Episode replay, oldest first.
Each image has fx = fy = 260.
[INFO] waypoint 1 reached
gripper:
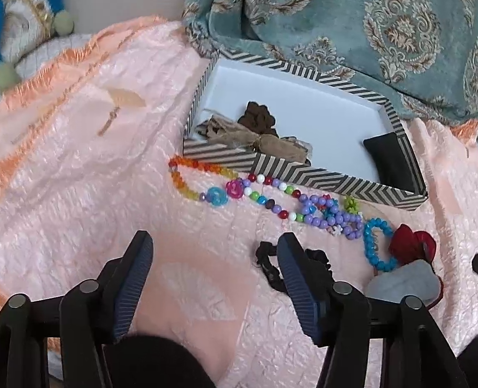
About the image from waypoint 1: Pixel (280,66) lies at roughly 39.8 centimetres from the camera.
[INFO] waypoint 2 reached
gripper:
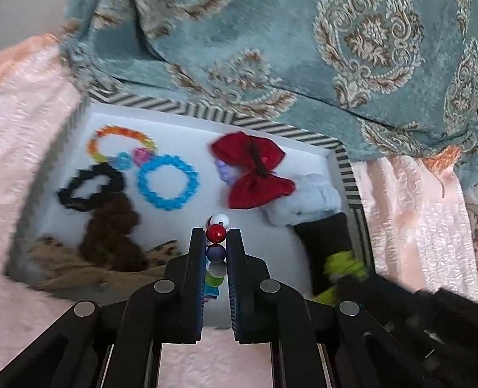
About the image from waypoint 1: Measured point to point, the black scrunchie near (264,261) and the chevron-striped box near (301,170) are 10.6 centimetres apart.
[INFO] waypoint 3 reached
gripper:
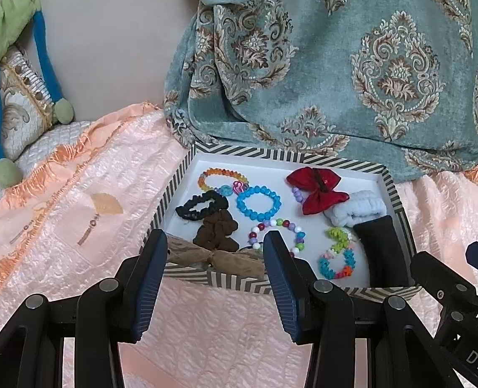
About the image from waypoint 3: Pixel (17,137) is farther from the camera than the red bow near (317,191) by 9.9 centimetres.
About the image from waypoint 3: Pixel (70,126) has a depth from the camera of 60.0 centimetres.
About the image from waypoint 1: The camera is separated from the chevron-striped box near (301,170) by 27.3 centimetres.
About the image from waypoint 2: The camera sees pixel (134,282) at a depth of 16.6 centimetres.
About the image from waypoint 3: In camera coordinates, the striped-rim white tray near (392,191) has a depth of 35.1 centimetres.
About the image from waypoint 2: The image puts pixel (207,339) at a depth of 18.8 centimetres.
